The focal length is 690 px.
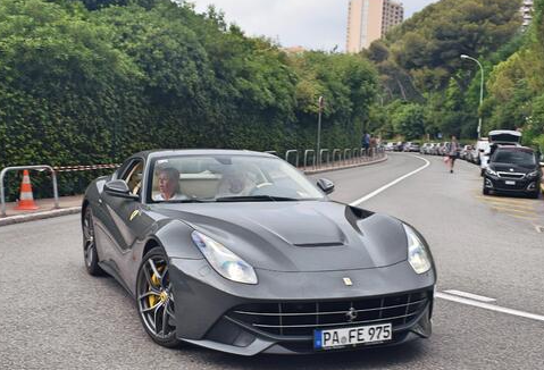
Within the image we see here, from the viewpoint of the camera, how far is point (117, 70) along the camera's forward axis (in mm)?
18867

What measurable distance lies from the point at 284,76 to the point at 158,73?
1604 centimetres

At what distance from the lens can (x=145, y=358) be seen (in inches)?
175

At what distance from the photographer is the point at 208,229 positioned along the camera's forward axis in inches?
185

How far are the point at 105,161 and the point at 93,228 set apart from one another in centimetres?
1234

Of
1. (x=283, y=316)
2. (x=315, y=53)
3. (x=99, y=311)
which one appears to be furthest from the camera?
(x=315, y=53)

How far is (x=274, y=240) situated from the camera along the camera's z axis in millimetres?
4542

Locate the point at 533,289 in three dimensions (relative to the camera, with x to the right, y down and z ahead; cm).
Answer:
(265, 107, 709)

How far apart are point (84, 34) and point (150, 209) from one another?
42.1 feet

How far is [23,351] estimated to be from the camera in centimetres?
457

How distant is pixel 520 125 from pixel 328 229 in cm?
5938

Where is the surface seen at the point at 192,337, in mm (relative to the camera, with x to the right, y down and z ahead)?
(-500, 960, 4337)

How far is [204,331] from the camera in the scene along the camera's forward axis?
14.0 ft

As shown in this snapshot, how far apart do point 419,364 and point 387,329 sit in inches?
13.7

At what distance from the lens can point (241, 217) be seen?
4978 mm

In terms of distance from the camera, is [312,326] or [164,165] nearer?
[312,326]

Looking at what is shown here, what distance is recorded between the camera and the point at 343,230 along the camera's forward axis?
4.88m

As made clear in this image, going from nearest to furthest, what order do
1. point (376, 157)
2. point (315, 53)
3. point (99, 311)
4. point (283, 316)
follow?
1. point (283, 316)
2. point (99, 311)
3. point (315, 53)
4. point (376, 157)

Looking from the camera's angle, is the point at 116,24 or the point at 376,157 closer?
the point at 116,24

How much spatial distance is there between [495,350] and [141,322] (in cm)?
253

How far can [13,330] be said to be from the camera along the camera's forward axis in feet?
16.6

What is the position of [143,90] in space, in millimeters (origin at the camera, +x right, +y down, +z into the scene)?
(-3997, -2952, 21604)

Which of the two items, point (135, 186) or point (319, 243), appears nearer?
point (319, 243)
